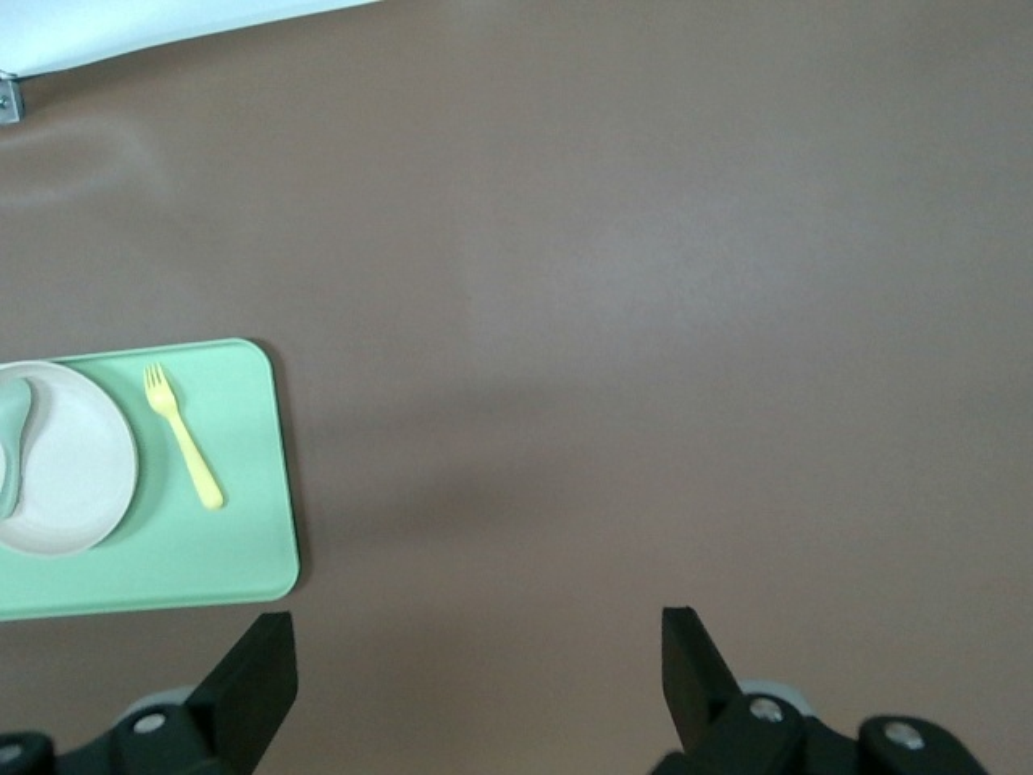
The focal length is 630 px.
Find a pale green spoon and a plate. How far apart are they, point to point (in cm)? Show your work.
Pale green spoon: pixel (16, 394), depth ≈ 60.7 cm
Plate: pixel (76, 444), depth ≈ 63.2 cm
Difference across the image ≈ 6.5 cm
Depth difference = 63.2 − 60.7 = 2.5 cm
Total distance = √(difference across the image² + depth difference²) = √(6.5² + 2.5²) = 7.0 cm
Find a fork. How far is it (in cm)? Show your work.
Location: (155, 386)
Edge pixels: (147, 368), (215, 509)
Span in the image = √((215 − 147)² + (509 − 368)²) = 157 px
Actual span ≈ 15.7 cm
Depth = focal length × actual span ÷ span in the image = 630 × 15.7 ÷ 157 = 63.0 cm
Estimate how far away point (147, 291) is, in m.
0.617
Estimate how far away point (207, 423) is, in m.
0.623
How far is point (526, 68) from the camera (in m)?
0.572
